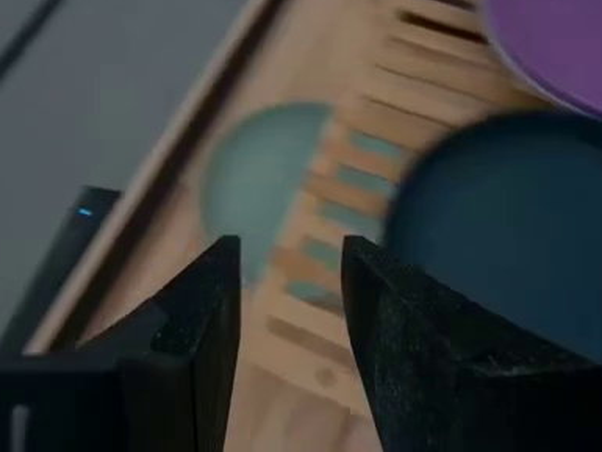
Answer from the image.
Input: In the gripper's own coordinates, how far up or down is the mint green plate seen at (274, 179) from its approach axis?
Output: 11.9cm down
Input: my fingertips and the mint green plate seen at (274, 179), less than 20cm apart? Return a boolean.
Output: false
